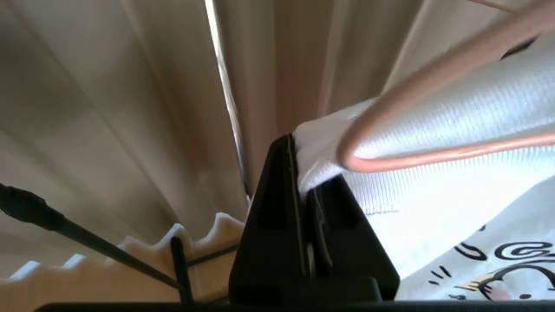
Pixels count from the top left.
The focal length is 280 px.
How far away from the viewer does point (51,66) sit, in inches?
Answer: 16.1 inches.
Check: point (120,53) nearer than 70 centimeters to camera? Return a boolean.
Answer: True
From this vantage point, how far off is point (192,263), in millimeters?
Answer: 1070 millimeters.
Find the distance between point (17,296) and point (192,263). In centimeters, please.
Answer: 63.0 centimeters.
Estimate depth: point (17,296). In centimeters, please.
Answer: 101.3 centimeters.
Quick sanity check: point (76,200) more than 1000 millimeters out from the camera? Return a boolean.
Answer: False
